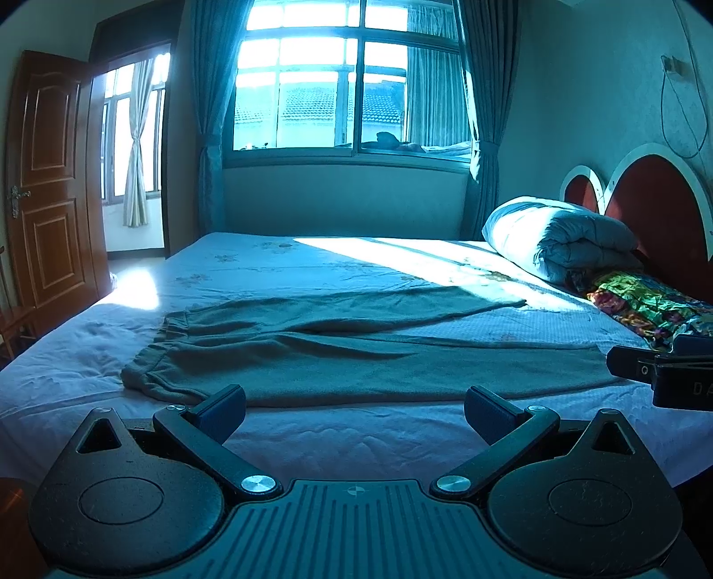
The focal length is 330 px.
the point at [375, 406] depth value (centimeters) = 43
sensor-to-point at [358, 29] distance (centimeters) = 163
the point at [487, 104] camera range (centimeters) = 172
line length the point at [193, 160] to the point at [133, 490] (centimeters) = 216
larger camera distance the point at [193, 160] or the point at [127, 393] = point at [193, 160]
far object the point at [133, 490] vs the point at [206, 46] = point at [206, 46]
